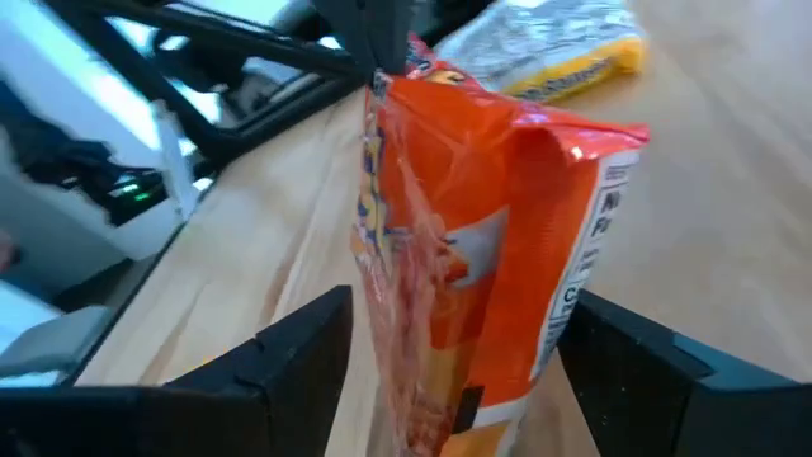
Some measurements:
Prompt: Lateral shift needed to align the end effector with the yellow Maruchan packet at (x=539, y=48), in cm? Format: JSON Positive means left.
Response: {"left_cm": -5.9}

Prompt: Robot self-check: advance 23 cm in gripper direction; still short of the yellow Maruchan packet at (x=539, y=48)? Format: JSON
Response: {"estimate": false}

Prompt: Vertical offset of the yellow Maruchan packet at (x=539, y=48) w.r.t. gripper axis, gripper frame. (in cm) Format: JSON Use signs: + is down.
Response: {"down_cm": -6.9}

